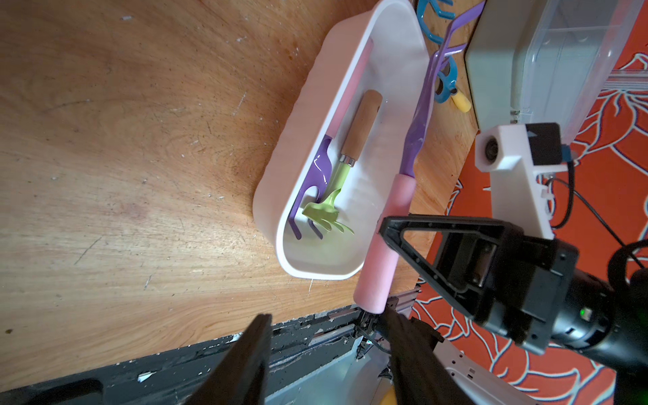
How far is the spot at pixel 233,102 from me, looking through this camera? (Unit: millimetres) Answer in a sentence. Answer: Measured from the camera, the spot at pixel 233,102 is 178 millimetres away.
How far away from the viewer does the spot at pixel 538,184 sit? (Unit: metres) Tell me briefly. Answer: The spot at pixel 538,184 sits 0.171 metres from the camera.
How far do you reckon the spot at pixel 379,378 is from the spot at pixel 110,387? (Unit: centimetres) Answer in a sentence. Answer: The distance of the spot at pixel 379,378 from the spot at pixel 110,387 is about 79.7 centimetres.
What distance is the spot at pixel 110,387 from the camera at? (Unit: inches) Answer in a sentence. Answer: The distance between the lens and the spot at pixel 110,387 is 7.3 inches.
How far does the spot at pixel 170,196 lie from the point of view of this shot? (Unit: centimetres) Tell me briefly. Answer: The depth of the spot at pixel 170,196 is 16.9 centimetres.
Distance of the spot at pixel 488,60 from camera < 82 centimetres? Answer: Yep
